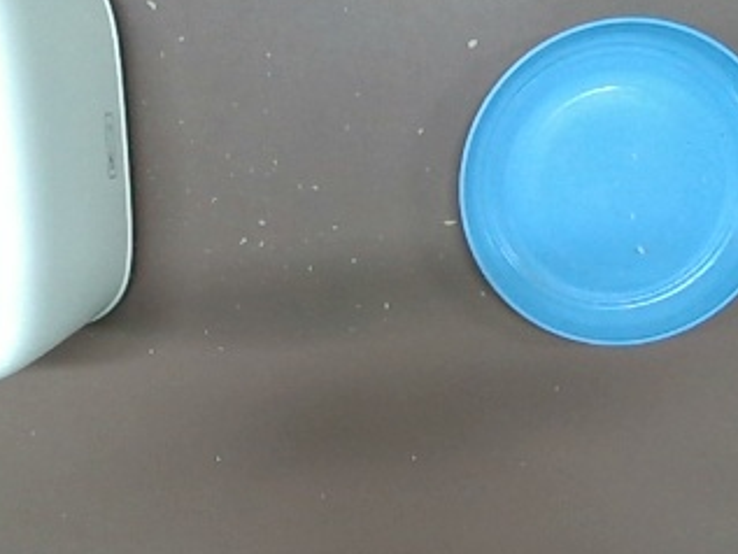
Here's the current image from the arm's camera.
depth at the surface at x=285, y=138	56.7 cm.
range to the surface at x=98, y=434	61.6 cm.
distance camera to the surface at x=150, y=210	58.1 cm.
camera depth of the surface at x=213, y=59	55.8 cm.
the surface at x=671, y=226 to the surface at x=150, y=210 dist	33.0 cm.
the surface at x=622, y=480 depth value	60.5 cm.
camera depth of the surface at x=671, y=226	55.8 cm.
